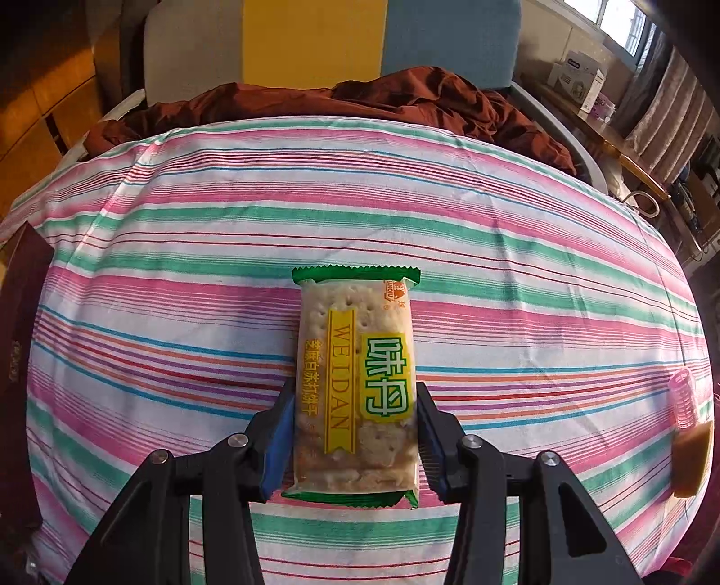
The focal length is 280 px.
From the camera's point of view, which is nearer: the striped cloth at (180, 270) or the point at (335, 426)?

point at (335, 426)

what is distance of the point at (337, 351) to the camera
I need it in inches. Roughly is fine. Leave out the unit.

4

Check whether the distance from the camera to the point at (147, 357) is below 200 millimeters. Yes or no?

Yes.

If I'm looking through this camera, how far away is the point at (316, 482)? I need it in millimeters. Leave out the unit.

90

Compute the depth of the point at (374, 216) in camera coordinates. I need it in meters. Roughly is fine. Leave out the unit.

0.18

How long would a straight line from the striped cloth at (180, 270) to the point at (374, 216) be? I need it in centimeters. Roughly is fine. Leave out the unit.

13

